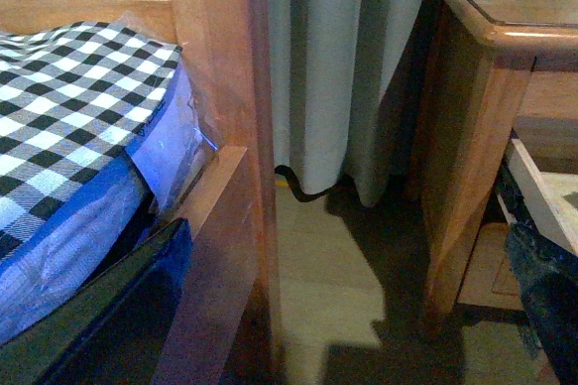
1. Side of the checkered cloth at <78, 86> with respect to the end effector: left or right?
Left, no doubt.
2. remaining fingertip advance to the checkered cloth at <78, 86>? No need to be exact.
The checkered cloth at <78, 86>: 14 centimeters.
